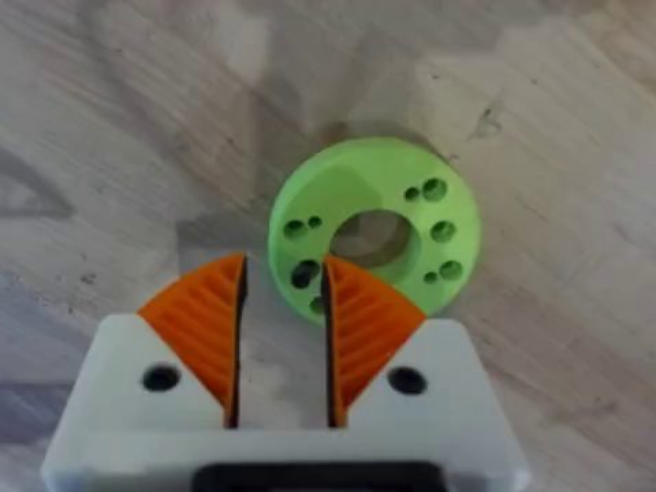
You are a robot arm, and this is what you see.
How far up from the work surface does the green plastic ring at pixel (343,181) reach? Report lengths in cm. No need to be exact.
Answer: It's 2 cm tall.
